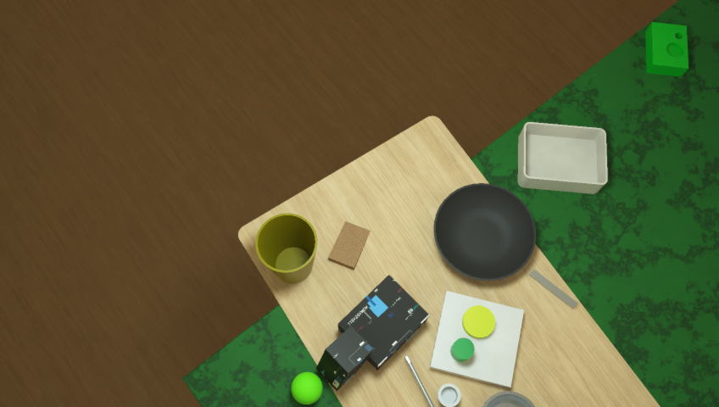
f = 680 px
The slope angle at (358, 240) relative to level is 13°.
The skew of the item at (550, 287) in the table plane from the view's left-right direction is 40°.
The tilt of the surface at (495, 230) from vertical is 89°.
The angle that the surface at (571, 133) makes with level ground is 89°.
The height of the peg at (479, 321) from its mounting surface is 0.01 metres.
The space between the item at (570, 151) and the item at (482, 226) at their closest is 0.04 metres.
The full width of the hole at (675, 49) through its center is 0.03 metres.
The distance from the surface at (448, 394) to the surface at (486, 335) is 0.10 metres.
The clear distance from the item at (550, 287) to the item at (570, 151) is 0.13 metres.
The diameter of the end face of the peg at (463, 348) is 0.03 metres.
